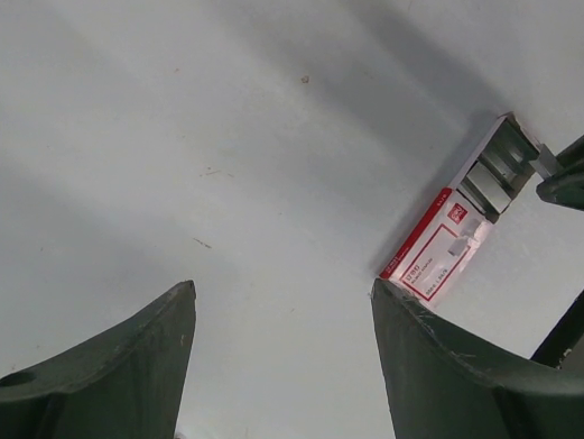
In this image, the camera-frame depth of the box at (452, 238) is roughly 26.5 centimeters.
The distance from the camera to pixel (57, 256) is 22.6 centimeters.
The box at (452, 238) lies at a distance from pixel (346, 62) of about 12.1 centimeters.
